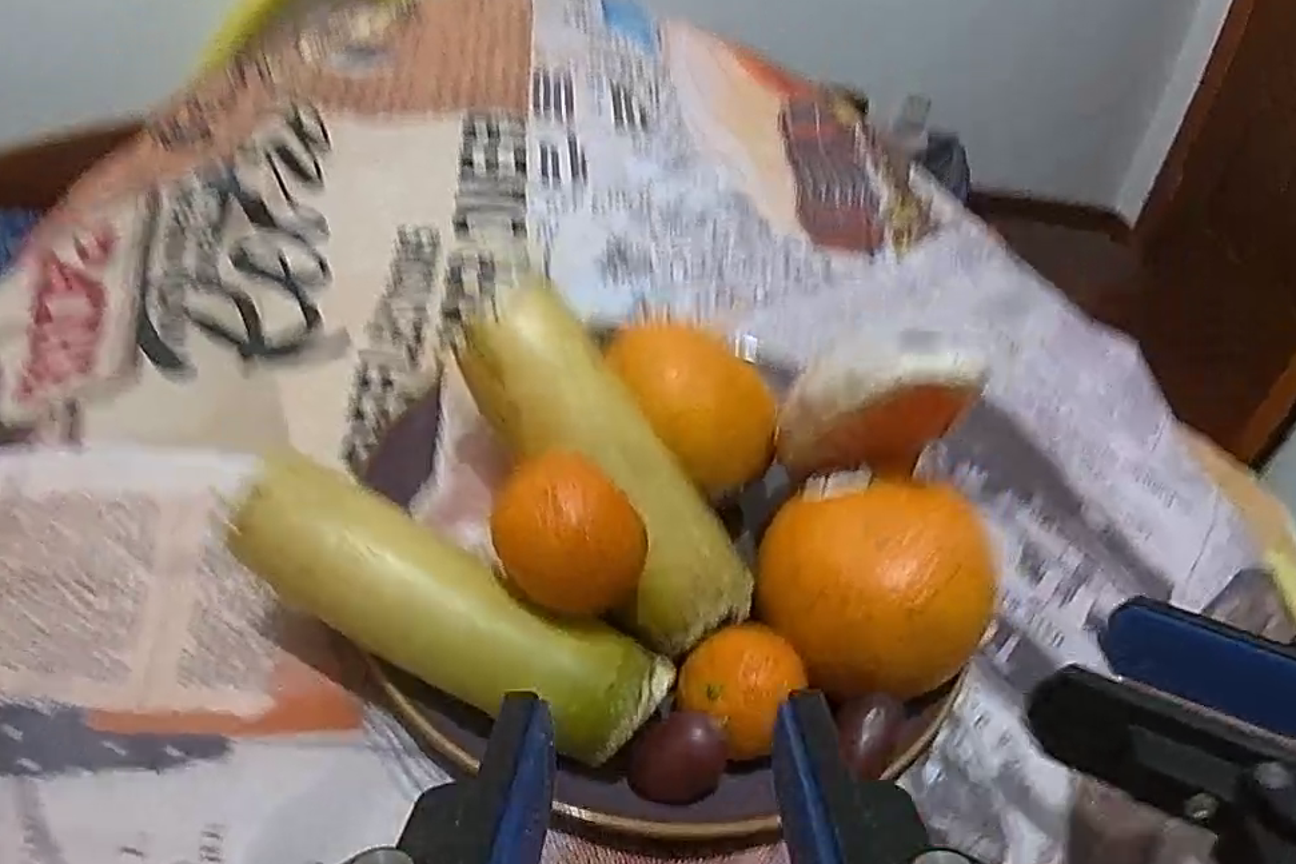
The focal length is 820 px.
What's the grasp width for the small dark purple fruit near [673, 765], in mm?
=> 24 mm
Say the depth of the brown plate near [451, 729]. Report lengths in mm.
=> 191 mm
What's the z-distance of the small dark purple fruit near [673, 765] from the camera, in mm?
=> 188 mm
how far apart the printed cloth near [6, 705] and the brown plate near [451, 729]
Report lengths in mm.
=> 129 mm
